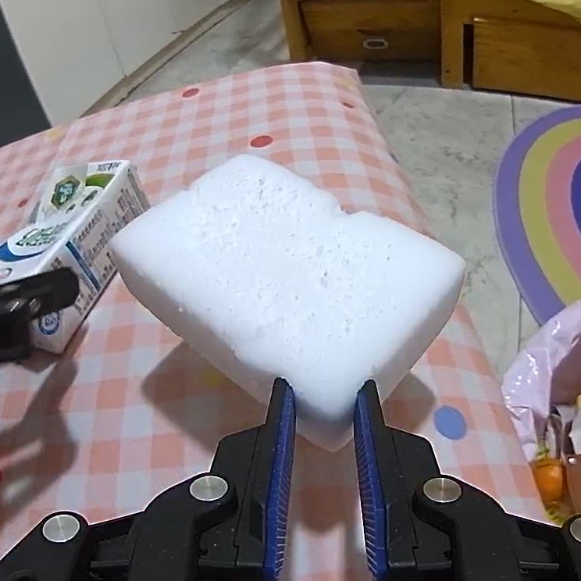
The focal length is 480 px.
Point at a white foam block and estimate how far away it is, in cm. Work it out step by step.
Location: (254, 264)
Edge pixels: (214, 365), (338, 204)
Apparent span = √((338 − 214)² + (365 − 204)²) = 203 px
Physical span ≈ 6.4 cm
Depth = focal length × physical span / apparent span = 480 × 6.4 / 203 = 15.1 cm
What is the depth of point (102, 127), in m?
0.374
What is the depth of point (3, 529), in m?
0.149
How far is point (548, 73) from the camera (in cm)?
105.9
